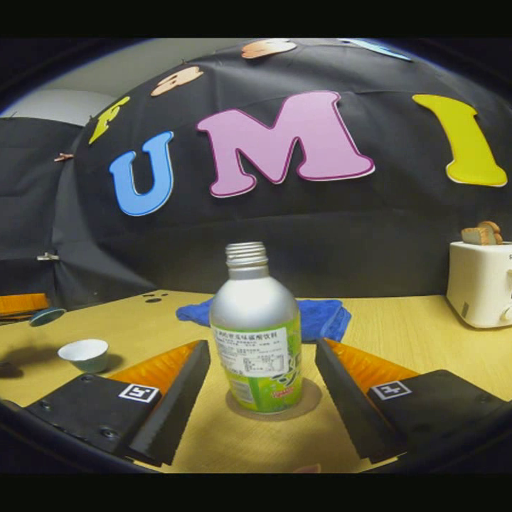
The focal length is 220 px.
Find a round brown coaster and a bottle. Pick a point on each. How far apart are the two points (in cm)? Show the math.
Round brown coaster: at (304, 402), depth: about 18.6 cm
Bottle: at (255, 334), depth: about 14.4 cm
Offset in the image plane: about 12.2 cm
Depth offset = 18.6 - 14.4 = 4.2 cm
Total distance = sqrt(offset in the image plane^2 + depth offset^2) = sqrt(12.2^2 + 4.2^2) = 12.9 cm
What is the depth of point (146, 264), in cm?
66.8
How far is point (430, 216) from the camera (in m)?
0.337
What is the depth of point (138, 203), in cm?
54.8
